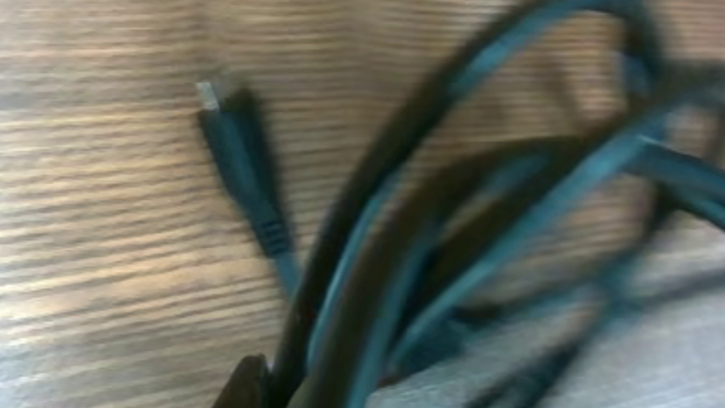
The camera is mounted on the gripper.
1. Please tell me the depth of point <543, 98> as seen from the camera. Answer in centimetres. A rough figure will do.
Roughly 18 cm from the viewpoint.
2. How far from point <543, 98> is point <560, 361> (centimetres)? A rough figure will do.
It comes to 8 cm.
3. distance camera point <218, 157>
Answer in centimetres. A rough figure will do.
Somewhere near 13 cm.
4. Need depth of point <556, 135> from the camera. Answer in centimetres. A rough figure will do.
It's roughly 18 cm from the lens.
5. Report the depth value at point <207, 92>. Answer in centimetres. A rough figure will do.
Approximately 13 cm.
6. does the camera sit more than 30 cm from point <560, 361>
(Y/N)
N
